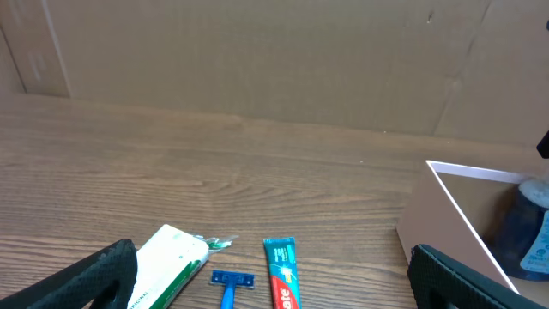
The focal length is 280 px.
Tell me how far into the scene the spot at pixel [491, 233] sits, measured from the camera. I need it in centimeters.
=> That's 34.4 cm.
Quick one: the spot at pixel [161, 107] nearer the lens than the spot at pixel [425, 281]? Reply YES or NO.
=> NO.
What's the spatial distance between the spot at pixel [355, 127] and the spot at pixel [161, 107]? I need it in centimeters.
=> Approximately 42.9 cm.
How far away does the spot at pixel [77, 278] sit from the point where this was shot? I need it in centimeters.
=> Approximately 6.7 cm.
